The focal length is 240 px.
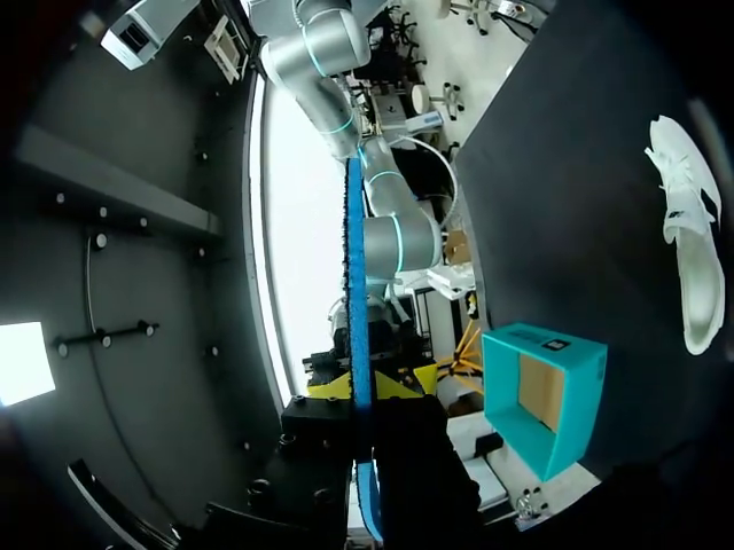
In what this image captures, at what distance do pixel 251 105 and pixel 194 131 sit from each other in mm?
1064

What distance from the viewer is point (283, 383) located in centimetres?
285.3

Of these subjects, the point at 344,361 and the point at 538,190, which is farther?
the point at 538,190

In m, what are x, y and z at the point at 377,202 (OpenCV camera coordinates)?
(0.024, -0.144, 0.426)

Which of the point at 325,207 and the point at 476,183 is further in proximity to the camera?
the point at 325,207

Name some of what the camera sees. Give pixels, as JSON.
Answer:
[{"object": "thin blue insole", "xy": [354, 287]}, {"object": "shoe", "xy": [686, 246]}]

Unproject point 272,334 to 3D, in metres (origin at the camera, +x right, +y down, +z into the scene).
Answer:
(-1.177, 0.676, 2.877)

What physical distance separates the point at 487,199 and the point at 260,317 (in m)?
2.809

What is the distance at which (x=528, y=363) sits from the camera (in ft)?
1.902

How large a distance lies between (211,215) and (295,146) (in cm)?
165.4

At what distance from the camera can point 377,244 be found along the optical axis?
38.1 centimetres

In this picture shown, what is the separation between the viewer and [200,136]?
2.534 m

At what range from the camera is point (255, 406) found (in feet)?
9.223

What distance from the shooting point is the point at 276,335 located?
3.090m

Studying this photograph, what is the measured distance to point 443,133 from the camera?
7.959ft

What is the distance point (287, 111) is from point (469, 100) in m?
3.049

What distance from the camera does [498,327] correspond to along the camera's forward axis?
30.69 inches

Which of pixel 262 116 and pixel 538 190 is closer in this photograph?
pixel 538 190
